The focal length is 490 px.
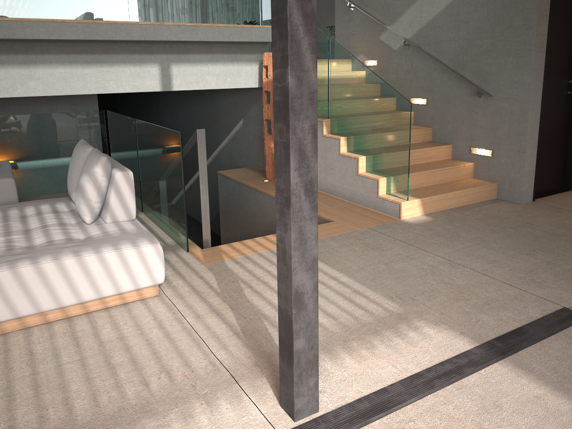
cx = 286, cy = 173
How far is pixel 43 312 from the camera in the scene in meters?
2.87

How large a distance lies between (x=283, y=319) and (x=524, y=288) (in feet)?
6.56

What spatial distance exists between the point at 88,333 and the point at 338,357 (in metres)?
1.42

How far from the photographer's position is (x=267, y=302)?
3121mm

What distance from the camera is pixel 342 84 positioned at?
17.8ft

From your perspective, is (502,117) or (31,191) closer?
(502,117)

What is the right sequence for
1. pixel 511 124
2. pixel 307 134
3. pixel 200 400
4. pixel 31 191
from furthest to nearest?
1. pixel 31 191
2. pixel 511 124
3. pixel 200 400
4. pixel 307 134

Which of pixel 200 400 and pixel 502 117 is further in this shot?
pixel 502 117

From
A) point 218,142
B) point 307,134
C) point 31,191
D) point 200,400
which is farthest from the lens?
point 218,142

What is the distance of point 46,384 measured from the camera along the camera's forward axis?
2.35 m

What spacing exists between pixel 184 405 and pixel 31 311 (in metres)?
1.20

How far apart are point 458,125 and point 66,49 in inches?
176

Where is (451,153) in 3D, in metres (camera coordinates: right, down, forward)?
(1.97, -0.24, 5.89)

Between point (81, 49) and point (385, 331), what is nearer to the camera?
point (385, 331)

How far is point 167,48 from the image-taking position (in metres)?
5.87

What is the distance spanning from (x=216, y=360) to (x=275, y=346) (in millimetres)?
321

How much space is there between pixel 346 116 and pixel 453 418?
372cm

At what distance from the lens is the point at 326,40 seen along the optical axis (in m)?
5.57

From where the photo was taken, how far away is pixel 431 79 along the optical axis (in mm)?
6041

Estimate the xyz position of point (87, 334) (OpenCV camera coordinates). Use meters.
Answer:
(-1.12, 0.91, 2.78)

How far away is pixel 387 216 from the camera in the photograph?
191 inches

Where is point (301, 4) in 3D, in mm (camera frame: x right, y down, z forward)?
(56, -596, 1743)

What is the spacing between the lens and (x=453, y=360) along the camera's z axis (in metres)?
2.47
